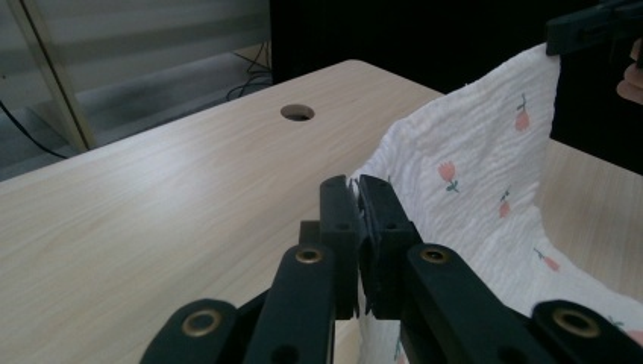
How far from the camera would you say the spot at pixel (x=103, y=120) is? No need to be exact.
Somewhere near 151 cm.

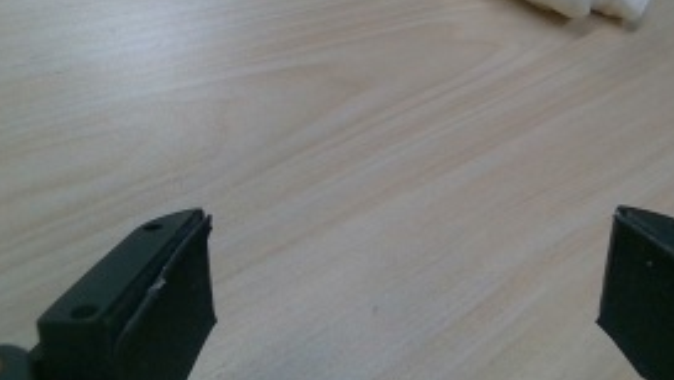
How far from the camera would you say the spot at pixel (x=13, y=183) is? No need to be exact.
Somewhere near 16 cm.

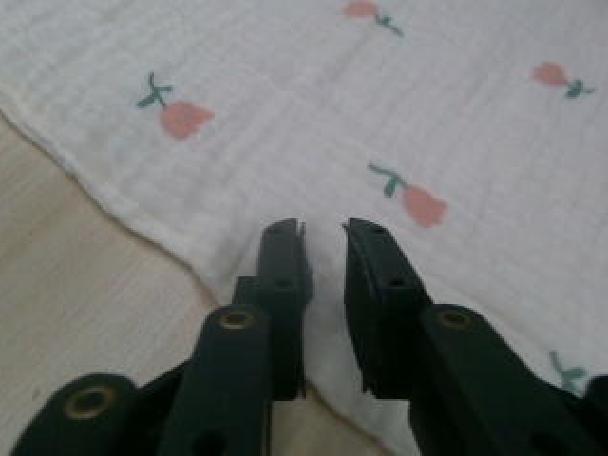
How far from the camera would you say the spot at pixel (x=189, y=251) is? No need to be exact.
Somewhere near 12 cm.

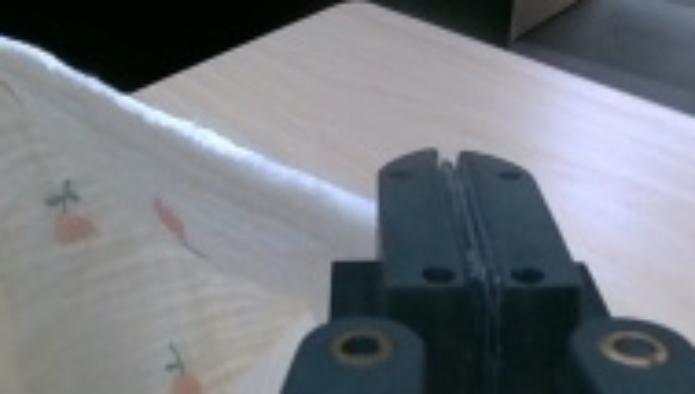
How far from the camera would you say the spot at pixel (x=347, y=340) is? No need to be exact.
Somewhere near 7 cm.

